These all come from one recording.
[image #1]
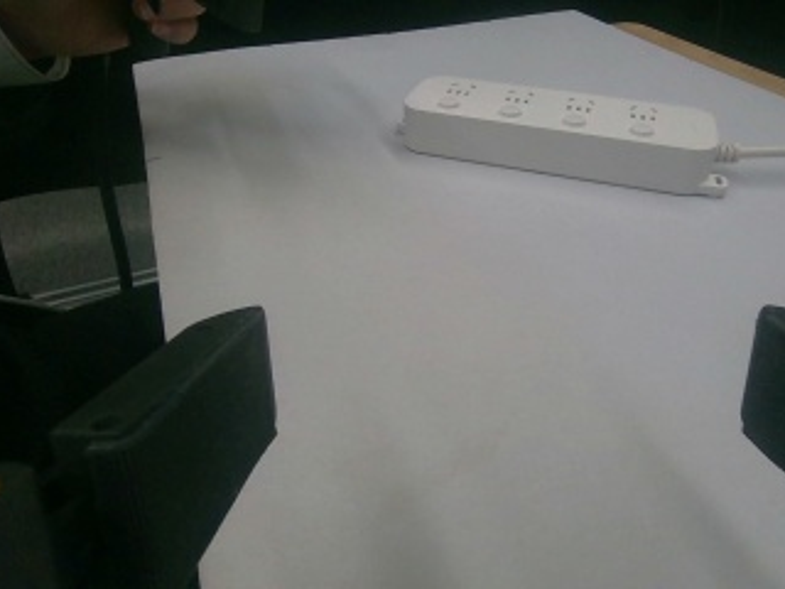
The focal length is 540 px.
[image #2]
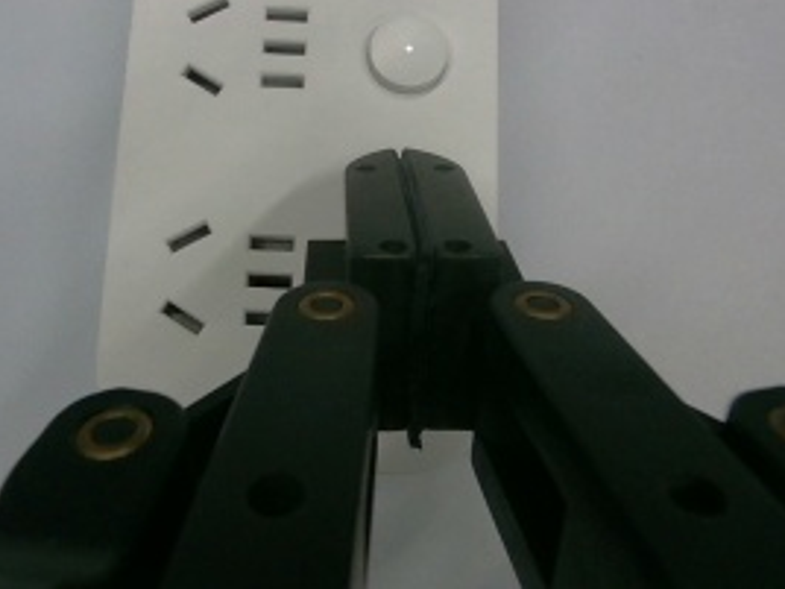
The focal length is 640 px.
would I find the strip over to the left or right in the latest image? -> left
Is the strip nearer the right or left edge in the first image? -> right
